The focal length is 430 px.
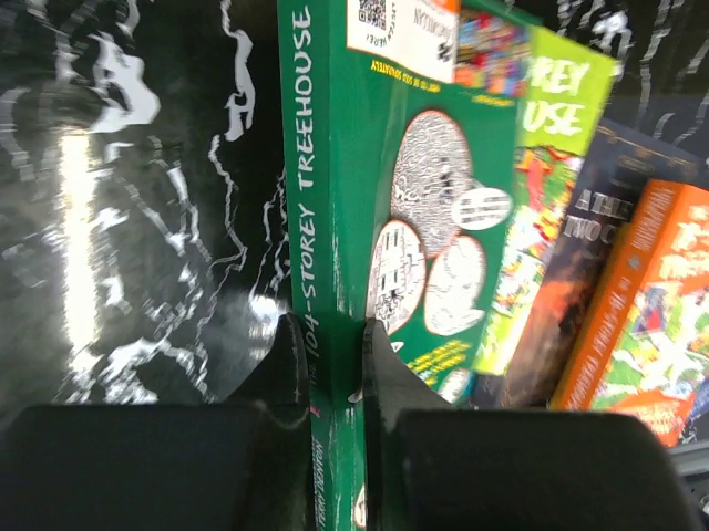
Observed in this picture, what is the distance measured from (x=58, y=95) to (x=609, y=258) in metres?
0.341

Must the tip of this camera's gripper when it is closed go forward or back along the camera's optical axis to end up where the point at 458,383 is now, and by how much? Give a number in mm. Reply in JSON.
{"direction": "forward", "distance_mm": 90}

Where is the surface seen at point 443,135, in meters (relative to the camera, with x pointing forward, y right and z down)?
(0.169, 0.034, -0.053)

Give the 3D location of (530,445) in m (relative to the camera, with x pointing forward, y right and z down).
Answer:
(0.032, 0.013, 0.013)

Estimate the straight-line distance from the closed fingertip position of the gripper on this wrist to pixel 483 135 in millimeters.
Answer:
105

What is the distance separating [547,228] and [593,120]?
66 mm

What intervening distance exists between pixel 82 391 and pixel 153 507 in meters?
0.250

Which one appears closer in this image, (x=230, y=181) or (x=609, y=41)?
(x=230, y=181)

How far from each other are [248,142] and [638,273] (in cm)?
25.3

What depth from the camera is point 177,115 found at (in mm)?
213

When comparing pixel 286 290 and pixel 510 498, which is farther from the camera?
pixel 286 290

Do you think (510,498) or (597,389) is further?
(597,389)

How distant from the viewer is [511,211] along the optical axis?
237mm

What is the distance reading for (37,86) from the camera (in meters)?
0.189

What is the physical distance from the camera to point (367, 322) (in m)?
0.135

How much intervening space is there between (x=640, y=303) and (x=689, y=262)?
0.159 ft

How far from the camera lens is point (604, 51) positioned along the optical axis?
0.291 meters

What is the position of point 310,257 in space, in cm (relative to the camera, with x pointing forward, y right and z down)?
(11.4, -1.2, -0.3)

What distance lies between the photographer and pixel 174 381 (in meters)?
0.258

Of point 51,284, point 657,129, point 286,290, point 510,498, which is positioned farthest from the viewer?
point 657,129

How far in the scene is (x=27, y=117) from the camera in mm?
191

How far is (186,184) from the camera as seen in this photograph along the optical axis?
22.4 centimetres

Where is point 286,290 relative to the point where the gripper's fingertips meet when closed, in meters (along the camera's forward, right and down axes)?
(0.115, -0.041, -0.007)

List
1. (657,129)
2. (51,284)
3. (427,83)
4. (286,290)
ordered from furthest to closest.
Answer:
(657,129)
(286,290)
(51,284)
(427,83)

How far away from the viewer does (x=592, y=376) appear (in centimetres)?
29.5

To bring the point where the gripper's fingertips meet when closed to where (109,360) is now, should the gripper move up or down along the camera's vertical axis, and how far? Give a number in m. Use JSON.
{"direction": "down", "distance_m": 0.032}

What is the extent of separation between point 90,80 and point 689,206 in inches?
13.37
